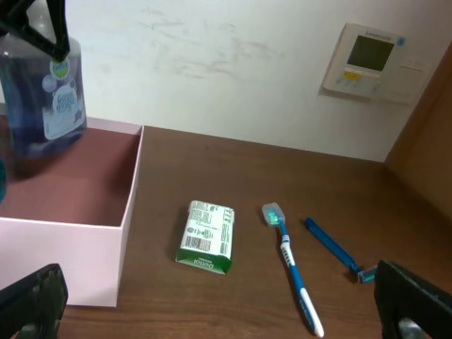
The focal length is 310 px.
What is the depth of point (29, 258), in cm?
22.2
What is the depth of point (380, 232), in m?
0.464
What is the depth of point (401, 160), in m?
0.690
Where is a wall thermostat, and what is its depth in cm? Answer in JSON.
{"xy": [368, 56], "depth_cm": 58.5}
